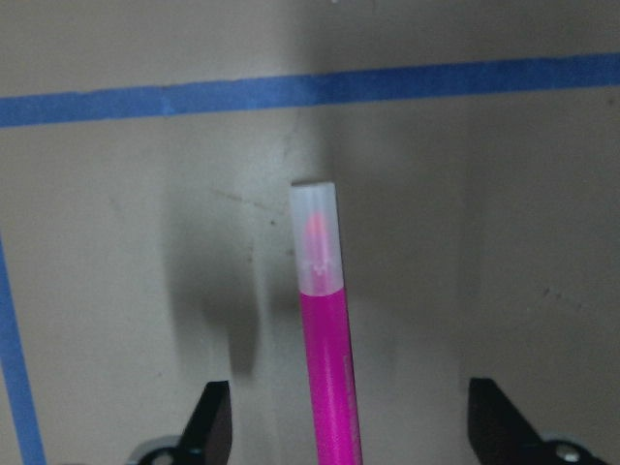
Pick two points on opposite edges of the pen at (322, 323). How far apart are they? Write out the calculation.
True size ≈ 1.6 cm
Endpoints: (302, 326), (347, 321)
Size in the image = sqrt((347 - 302)^2 + (326 - 321)^2) = 45 px
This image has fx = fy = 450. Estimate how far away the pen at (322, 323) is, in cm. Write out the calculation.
Distance from the camera = focal length * true size / size in the image = 450 * 1.6 / 45 = 16.0 cm
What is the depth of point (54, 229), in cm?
15.8
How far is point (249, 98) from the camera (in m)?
0.147
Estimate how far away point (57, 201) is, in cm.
15.6
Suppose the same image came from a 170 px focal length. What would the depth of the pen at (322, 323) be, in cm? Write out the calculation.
Distance from the camera = focal length * true size / size in the image = 170 * 1.6 / 45 = 6.0 cm
